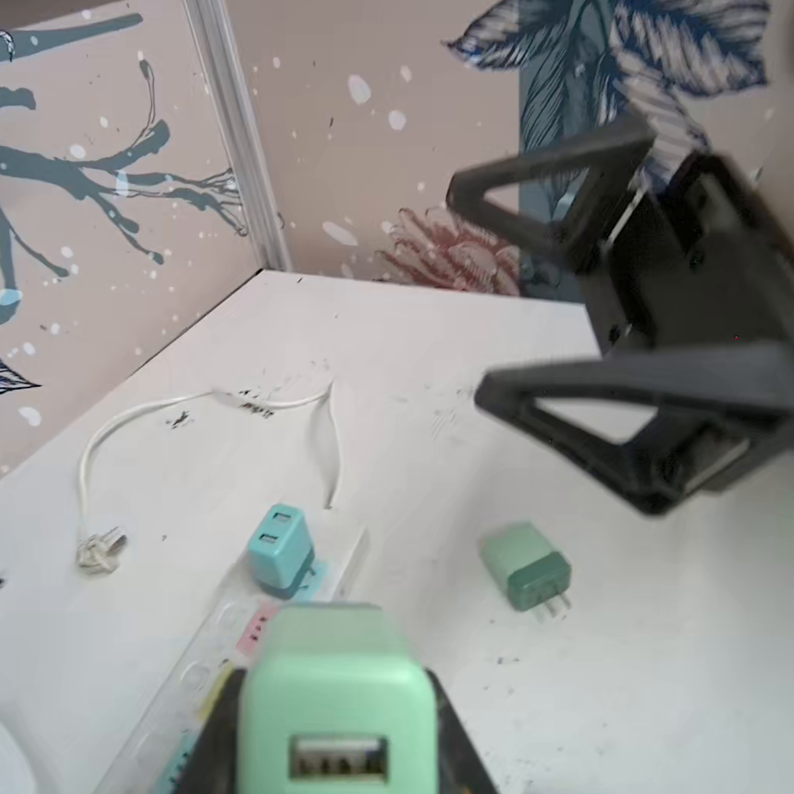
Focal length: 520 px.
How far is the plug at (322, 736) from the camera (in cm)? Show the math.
Physical size ≈ 2.6 cm
Edge pixels: (236, 736), (437, 736)
Size in pixels = 437 - 236 = 201 px
Distance = focal length × physical size / size in pixels = 520 × 2.6 / 201 = 6.7 cm
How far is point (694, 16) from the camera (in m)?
0.46
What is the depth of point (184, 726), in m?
0.31
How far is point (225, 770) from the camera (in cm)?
7.0
